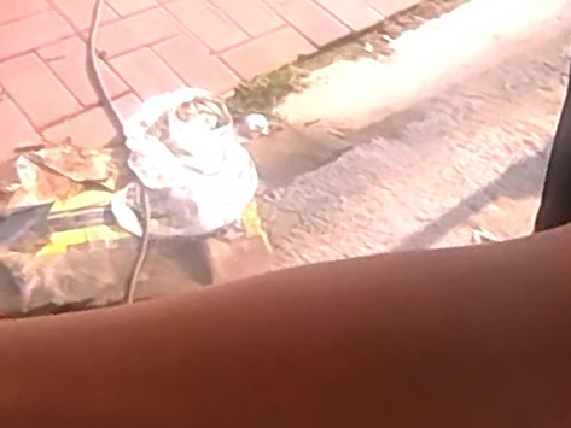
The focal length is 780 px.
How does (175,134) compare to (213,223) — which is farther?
(175,134)

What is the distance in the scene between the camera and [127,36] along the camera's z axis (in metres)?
1.527

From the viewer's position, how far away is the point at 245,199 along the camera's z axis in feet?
4.173

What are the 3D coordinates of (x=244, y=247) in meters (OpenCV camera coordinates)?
(-0.063, 0.052, 1.197)

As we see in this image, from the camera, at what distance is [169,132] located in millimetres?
1344

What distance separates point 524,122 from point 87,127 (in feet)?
2.660

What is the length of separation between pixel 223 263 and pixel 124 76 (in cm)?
48.5

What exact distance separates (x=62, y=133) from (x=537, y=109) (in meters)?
0.888

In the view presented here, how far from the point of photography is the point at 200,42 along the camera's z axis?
5.072 feet

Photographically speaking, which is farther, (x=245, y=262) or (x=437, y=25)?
(x=437, y=25)

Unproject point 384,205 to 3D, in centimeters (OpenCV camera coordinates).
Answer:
(16.4, -1.4, 129.2)

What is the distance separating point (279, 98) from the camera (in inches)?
57.46

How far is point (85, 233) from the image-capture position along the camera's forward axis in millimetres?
1204

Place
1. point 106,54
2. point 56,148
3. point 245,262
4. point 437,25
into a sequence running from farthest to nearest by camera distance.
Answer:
1. point 437,25
2. point 106,54
3. point 56,148
4. point 245,262

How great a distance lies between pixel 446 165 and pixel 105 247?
605 millimetres

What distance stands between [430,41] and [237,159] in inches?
22.29

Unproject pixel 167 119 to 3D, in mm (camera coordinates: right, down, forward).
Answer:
(-210, -167, 1371)

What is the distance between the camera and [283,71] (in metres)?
1.510

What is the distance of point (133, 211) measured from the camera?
1.237 m

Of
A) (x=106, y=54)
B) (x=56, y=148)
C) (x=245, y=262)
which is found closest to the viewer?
(x=245, y=262)

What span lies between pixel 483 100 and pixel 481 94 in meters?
0.018

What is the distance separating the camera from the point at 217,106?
4.680 feet

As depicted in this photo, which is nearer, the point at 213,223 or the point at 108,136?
the point at 213,223
